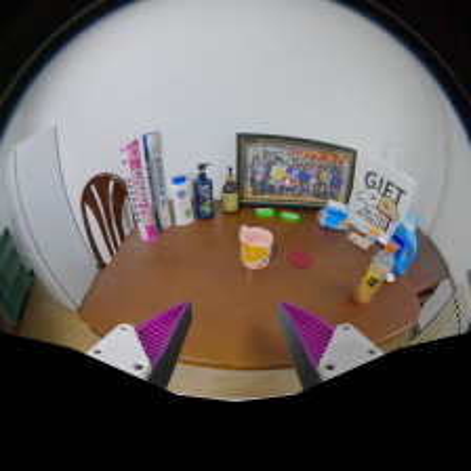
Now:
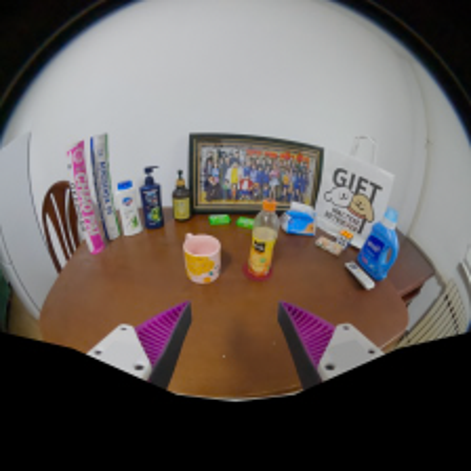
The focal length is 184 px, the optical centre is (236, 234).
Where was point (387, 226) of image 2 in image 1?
[408, 227]
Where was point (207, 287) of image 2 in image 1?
[258, 272]
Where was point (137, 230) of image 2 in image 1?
[189, 220]
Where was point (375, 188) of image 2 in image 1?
[400, 192]
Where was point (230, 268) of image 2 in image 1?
[276, 257]
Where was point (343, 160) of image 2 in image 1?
[374, 165]
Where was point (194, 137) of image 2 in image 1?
[242, 137]
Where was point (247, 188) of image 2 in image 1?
[289, 184]
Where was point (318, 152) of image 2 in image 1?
[352, 154]
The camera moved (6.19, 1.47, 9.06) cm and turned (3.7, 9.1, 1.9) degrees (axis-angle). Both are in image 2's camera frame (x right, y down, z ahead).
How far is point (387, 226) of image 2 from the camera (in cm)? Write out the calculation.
Same point in image 1: (408, 227)
Lens distortion: too large to triangulate
Depth ≈ 44.4 cm
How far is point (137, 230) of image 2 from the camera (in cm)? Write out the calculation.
Same point in image 1: (189, 220)
Lens distortion: too large to triangulate
Depth ≈ 63.6 cm
